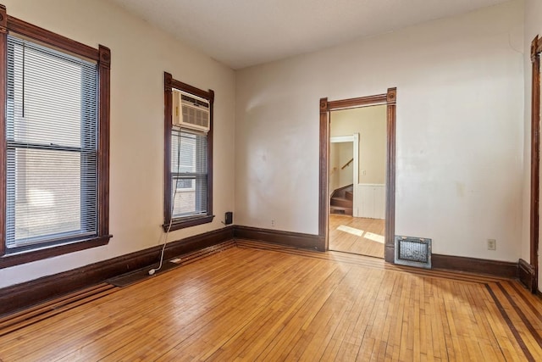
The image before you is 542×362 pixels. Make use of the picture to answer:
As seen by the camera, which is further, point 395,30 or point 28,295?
point 395,30

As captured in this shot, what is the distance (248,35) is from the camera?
3.67 meters

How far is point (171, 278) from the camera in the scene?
304 cm

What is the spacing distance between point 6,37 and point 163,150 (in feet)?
5.64

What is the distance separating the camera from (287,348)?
71.8 inches

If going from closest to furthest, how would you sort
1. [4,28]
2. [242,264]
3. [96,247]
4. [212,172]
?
[4,28]
[96,247]
[242,264]
[212,172]

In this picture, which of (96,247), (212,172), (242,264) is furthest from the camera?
(212,172)

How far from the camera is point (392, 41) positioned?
3604 millimetres

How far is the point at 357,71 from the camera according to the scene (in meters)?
3.86

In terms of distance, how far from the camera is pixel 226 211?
4.77m

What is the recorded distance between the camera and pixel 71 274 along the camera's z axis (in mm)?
2631

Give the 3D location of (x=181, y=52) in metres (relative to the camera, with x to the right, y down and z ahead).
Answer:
(-1.25, -1.80, 3.83)

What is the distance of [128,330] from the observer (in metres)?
2.02

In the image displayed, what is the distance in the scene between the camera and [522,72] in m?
2.95

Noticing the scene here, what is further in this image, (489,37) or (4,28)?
(489,37)

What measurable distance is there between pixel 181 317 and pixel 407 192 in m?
2.96

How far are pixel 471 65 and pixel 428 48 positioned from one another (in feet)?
1.71

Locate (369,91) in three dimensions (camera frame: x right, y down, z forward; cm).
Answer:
(136, -122, 377)

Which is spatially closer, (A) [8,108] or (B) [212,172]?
(A) [8,108]

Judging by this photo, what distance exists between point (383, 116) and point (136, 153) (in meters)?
6.39

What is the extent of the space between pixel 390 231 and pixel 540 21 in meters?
2.57

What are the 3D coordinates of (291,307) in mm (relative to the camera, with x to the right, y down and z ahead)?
(180, 1095, 2379)

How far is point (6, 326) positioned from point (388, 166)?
4058 millimetres
